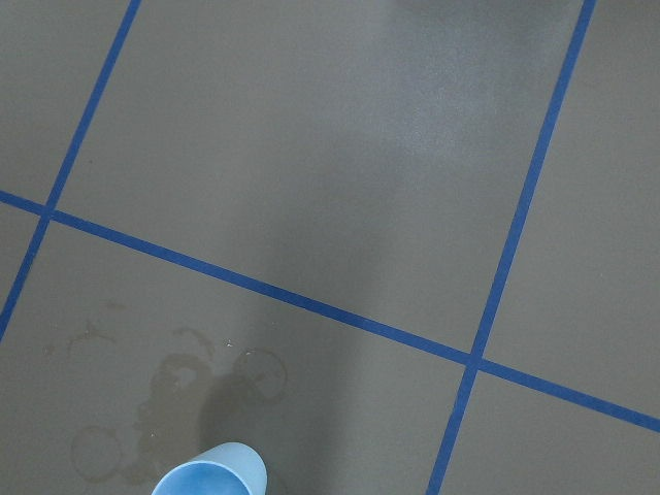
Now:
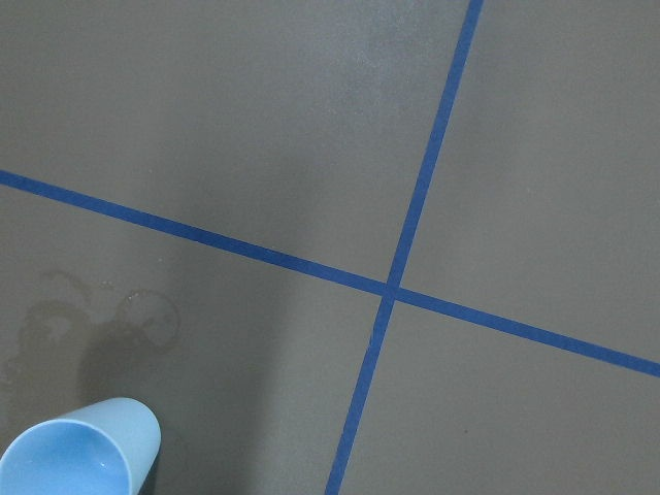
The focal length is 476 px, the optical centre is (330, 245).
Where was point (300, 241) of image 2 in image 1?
[394, 313]
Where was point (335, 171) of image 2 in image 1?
[426, 252]
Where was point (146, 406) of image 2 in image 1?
[256, 452]
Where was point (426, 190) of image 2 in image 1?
[507, 271]
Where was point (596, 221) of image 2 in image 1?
out of view
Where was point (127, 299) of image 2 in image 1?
[243, 356]
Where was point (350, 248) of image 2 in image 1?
[437, 320]
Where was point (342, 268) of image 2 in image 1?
[431, 338]
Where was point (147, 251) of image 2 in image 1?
[262, 315]
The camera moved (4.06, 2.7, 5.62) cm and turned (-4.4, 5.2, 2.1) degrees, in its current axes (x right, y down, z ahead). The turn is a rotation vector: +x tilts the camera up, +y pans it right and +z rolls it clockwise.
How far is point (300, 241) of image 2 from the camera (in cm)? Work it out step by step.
Same point in image 1: (394, 313)
Lens distortion: small
With the camera's turn undone = (394, 313) rotated by (4.4, -5.2, -2.1) degrees = (352, 274)
Disparity in x = 352 − 300 = 52 px
Pixels from centre = 352 − 330 = 22 px
Depth = (focal length × move right − pixels from centre × move ahead) / disparity = (476 × 4.06 − 22 × 5.62) / 52 = (1932.56 − 123.64) / 52 = 1808.92 / 52 = 34.8 cm
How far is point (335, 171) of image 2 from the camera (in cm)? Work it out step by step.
Same point in image 1: (426, 252)
Lens distortion: small
With the camera's turn undone = (426, 252) rotated by (4.4, -5.2, -2.1) degrees = (381, 213)
Disparity in x = 381 − 335 = 46 px
Pixels from centre = 381 − 330 = 51 px
Depth = (focal length × move right − pixels from centre × move ahead) / disparity = (476 × 4.06 − 51 × 5.62) / 46 = (1932.56 − 286.62) / 46 = 1645.94 / 46 = 35.8 cm
